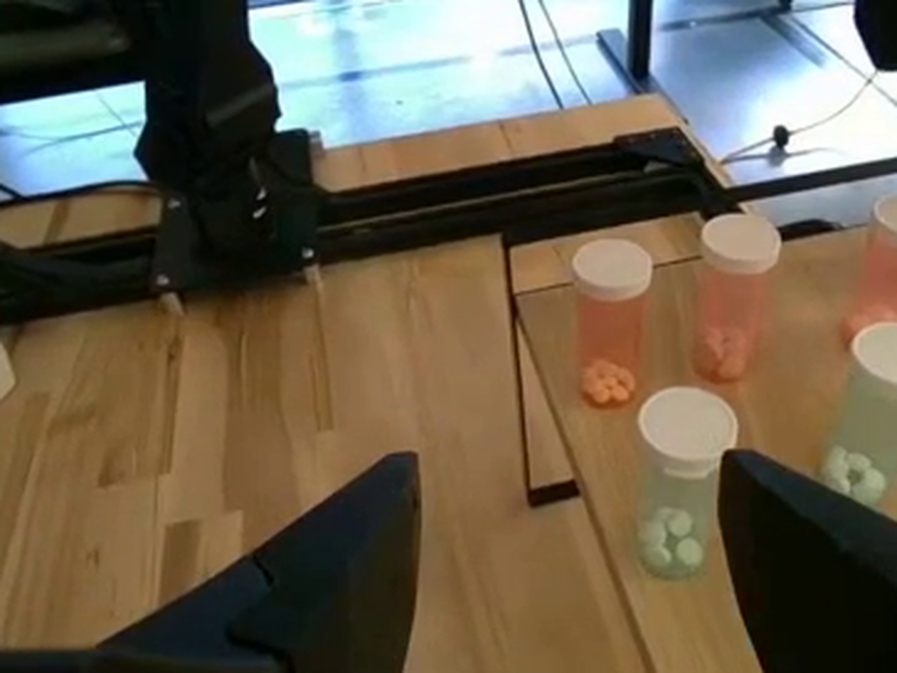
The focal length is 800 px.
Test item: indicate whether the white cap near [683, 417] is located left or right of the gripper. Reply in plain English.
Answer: Measured against the claw, the white cap near [683, 417] lies right.
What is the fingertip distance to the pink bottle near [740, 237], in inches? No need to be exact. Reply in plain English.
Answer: From the fingertips, the distance to the pink bottle near [740, 237] comes to 7 inches.
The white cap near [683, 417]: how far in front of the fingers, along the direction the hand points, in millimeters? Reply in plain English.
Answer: Along the gripper's pointing direction, the white cap near [683, 417] lies ahead of the fingertips by 99 millimeters.
